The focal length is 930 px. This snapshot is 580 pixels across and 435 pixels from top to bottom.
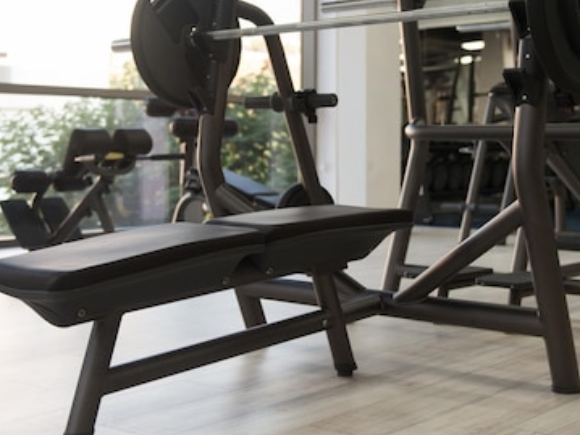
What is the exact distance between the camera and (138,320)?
3.15 metres

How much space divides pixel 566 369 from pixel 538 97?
623 millimetres

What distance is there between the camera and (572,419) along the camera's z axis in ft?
6.22

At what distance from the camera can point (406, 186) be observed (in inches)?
115

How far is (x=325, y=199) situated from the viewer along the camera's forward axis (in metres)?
2.82

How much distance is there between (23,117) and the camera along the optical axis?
18.6 ft

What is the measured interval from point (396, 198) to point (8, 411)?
16.4 ft

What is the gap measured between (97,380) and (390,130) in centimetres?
521

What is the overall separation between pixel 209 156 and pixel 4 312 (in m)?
1.16

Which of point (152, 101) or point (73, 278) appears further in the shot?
point (152, 101)

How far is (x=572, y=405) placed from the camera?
2.01 meters

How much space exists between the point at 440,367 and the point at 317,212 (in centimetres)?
53

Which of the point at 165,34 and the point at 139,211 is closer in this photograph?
the point at 165,34

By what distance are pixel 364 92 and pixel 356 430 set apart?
495cm

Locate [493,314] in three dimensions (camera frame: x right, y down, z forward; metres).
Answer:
(0.50, 0.24, 2.28)

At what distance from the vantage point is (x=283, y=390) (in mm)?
2188

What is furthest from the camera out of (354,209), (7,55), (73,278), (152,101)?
(7,55)

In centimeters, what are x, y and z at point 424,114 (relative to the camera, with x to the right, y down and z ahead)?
(42, -33, 291)

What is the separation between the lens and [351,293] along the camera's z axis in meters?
2.64

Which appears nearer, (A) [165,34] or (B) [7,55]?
(A) [165,34]

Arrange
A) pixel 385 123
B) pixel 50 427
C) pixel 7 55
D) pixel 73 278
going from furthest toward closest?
1. pixel 385 123
2. pixel 7 55
3. pixel 50 427
4. pixel 73 278

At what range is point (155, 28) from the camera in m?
2.51

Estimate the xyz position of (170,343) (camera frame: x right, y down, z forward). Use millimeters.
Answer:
(-349, 368, 2768)
